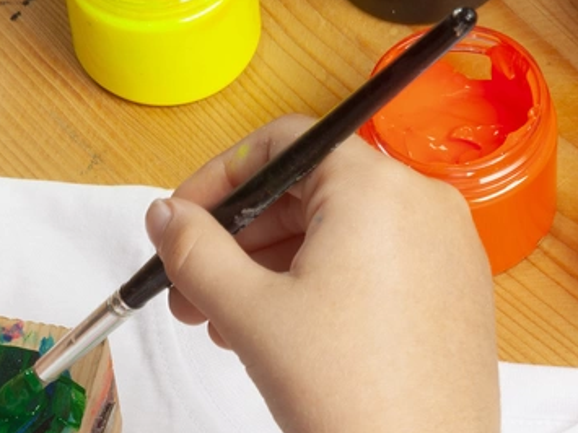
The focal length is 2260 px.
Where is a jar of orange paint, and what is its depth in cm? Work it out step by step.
Location: (481, 137)
Opposite edges: (419, 33), (533, 248)
Size in pixels = √((533 − 419)² + (248 − 33)²) = 243 px
Actual size ≈ 6.0 cm
Depth = focal length × actual size / size in pixels = 2260 × 6.0 / 243 = 55.8 cm
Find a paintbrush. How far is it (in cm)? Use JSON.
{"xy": [238, 209], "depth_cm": 47.1}
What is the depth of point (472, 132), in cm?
55.6
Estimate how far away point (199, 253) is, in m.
0.458
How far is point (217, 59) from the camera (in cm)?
57.6
